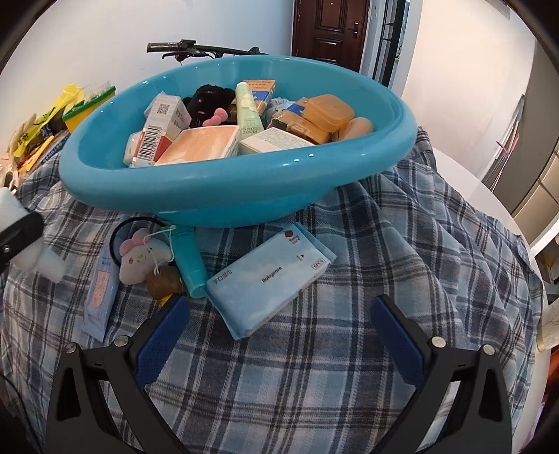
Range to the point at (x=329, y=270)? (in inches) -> Approximately 6.2 in.
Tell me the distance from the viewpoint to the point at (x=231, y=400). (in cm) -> 10.0 cm.
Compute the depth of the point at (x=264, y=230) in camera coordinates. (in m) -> Roughly 0.177 m from the viewpoint.
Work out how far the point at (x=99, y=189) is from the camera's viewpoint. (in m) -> 0.068 m or so.
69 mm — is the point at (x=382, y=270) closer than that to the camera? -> No.
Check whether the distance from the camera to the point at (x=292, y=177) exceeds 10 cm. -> No.
